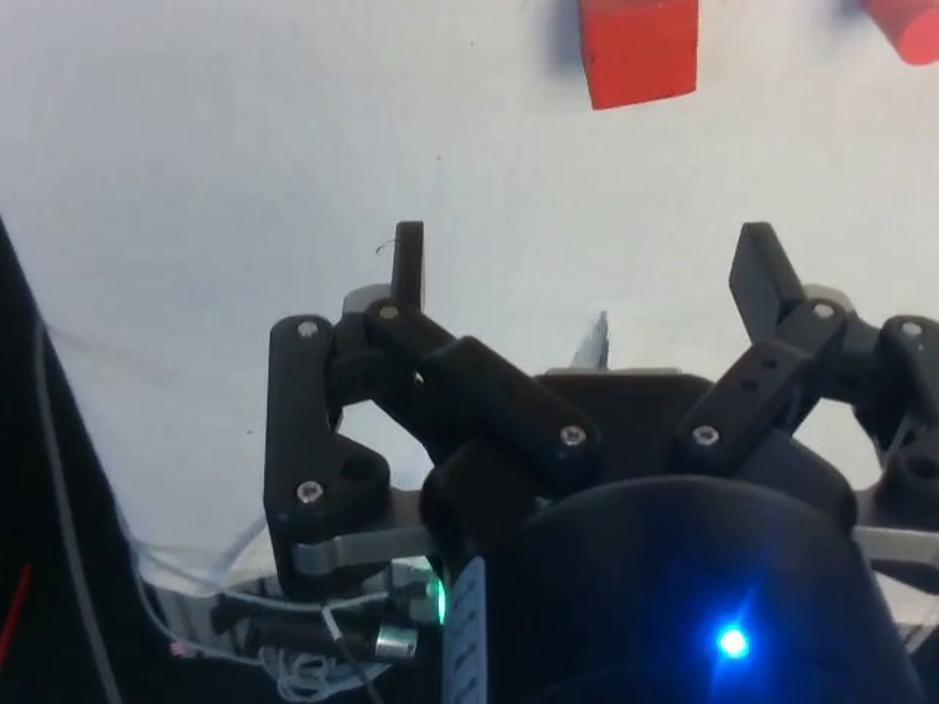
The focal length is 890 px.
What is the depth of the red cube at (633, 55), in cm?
41.0
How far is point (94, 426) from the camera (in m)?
0.686
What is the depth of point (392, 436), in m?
0.701
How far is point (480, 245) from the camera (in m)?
0.562
